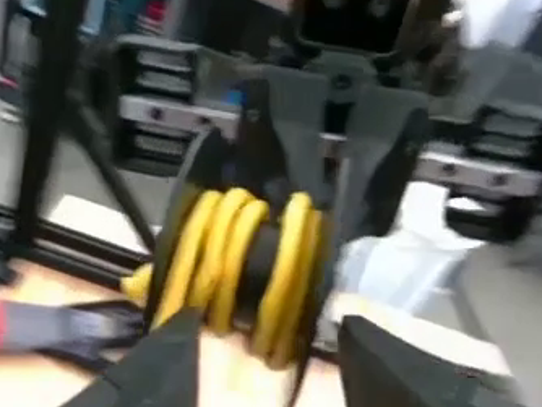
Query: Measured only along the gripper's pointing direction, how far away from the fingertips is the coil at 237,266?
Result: 10 millimetres.
